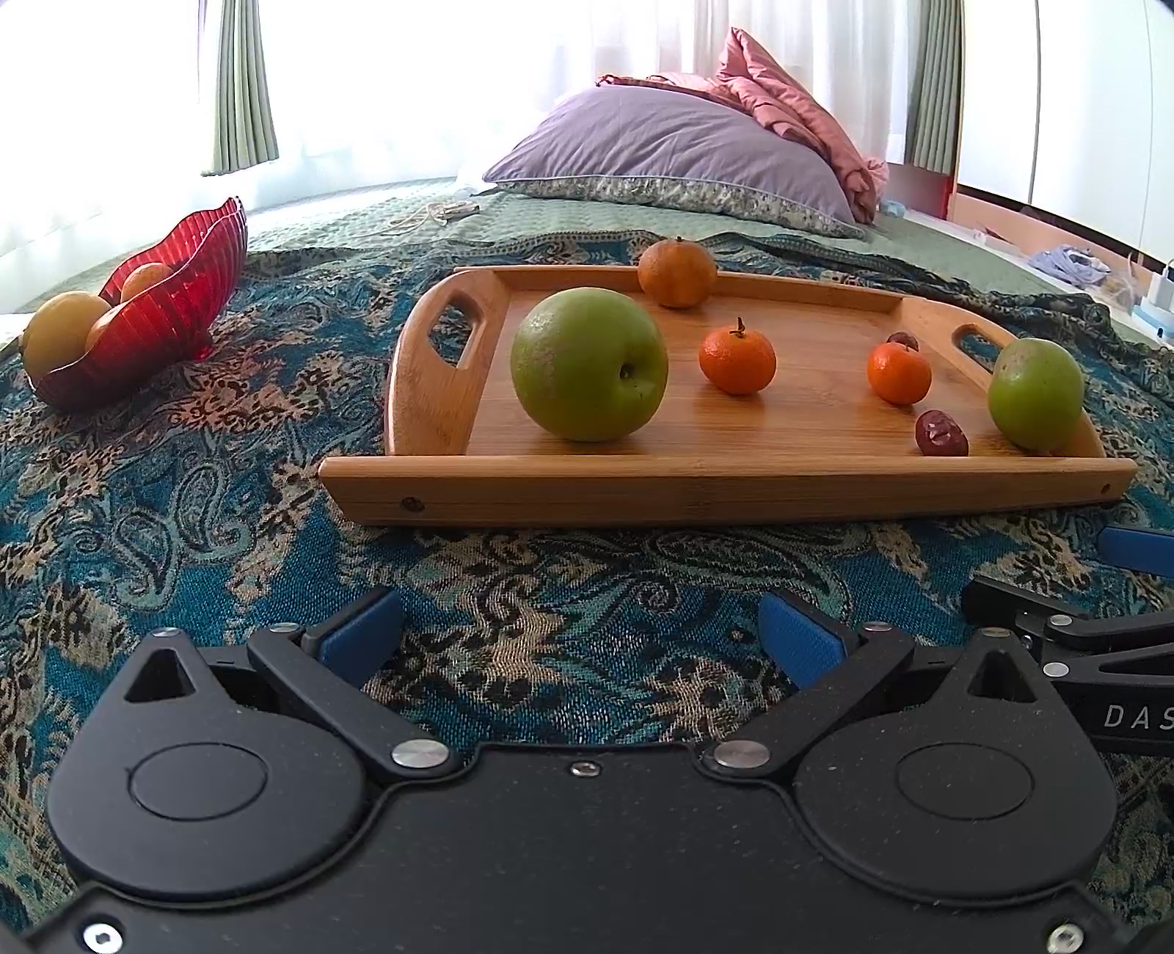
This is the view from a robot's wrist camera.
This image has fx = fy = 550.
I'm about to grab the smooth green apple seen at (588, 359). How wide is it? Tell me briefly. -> Approximately 0.056 m.
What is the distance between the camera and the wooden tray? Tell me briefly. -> 0.169 m, roughly.
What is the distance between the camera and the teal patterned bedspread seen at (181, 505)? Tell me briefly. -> About 0.183 m from the camera.
